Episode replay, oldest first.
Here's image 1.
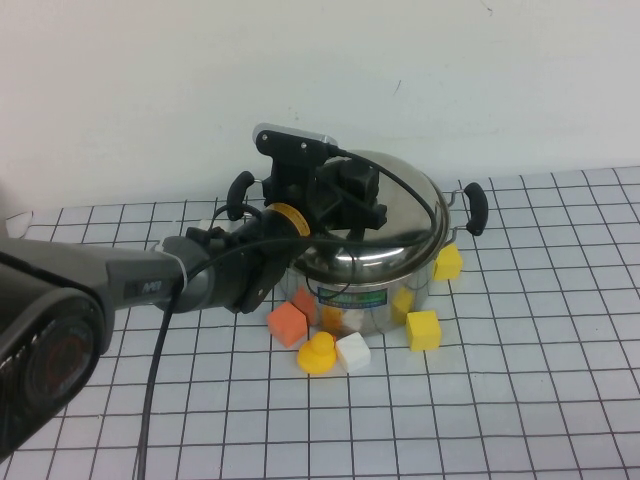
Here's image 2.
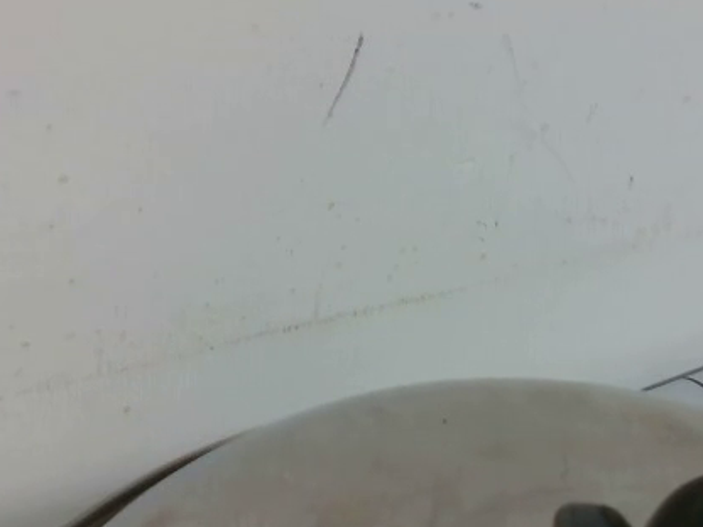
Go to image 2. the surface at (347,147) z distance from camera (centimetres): 31.5
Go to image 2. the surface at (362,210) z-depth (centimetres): 33.2
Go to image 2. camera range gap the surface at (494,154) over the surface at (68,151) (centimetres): 9.0
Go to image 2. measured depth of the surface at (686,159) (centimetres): 41.9
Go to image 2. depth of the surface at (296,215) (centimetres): 31.7
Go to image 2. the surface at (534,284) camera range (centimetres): 40.4
